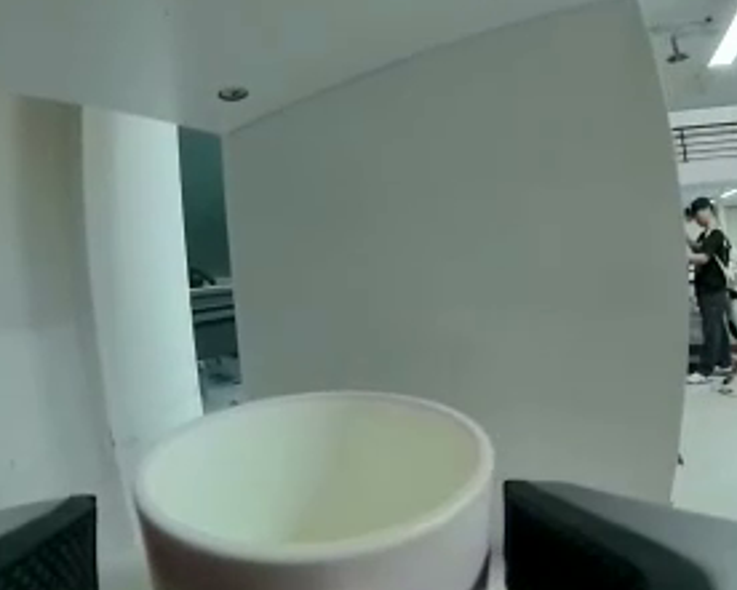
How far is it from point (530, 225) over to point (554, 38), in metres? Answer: 0.076
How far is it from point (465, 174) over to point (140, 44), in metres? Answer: 0.145
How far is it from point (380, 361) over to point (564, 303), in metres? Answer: 0.087
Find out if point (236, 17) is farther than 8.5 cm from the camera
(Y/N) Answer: Y
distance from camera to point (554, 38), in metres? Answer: 0.144
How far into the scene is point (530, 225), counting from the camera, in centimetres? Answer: 15.7
